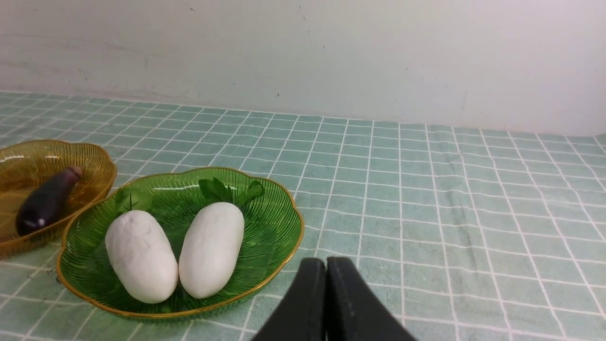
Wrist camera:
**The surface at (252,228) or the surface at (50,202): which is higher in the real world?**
surface at (50,202)

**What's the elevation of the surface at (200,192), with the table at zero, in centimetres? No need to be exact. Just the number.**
2

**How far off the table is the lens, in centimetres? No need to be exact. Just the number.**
32

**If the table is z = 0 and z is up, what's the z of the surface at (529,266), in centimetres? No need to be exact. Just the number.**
0

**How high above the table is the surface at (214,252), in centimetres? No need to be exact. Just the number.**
4

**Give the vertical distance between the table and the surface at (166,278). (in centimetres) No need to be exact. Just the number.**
3

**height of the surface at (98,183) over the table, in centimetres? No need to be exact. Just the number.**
2

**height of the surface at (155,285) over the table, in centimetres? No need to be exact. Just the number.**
3

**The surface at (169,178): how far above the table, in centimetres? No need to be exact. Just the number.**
4

